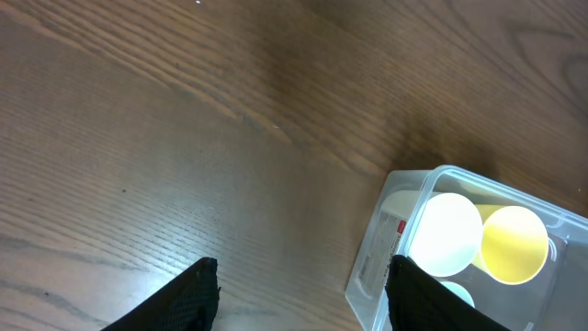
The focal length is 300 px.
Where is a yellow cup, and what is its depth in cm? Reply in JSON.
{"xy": [511, 257], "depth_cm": 29.8}
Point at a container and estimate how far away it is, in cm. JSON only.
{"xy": [544, 303], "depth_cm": 41.3}
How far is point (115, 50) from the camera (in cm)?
28.9
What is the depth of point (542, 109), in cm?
39.3
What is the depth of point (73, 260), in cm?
29.2
